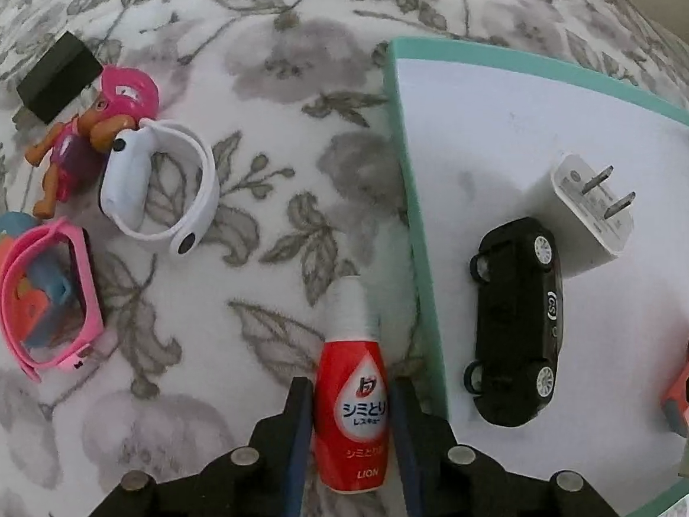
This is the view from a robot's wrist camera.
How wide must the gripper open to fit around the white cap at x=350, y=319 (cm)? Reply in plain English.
A grasp on the white cap at x=350, y=319 requires a jaw opening of about 1.6cm.
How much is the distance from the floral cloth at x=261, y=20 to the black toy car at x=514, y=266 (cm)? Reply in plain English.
The floral cloth at x=261, y=20 and the black toy car at x=514, y=266 are 17.7cm apart.
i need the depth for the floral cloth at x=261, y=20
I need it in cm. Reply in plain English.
The distance between the lens and the floral cloth at x=261, y=20 is 15.1cm.
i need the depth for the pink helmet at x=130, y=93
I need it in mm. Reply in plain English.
The range from the camera to the pink helmet at x=130, y=93 is 120mm.
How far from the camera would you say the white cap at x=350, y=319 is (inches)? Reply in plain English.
The distance between the lens and the white cap at x=350, y=319 is 5.0in.
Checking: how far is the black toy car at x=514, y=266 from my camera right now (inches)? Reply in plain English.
Seen from the camera, the black toy car at x=514, y=266 lies at a depth of 4.5in.
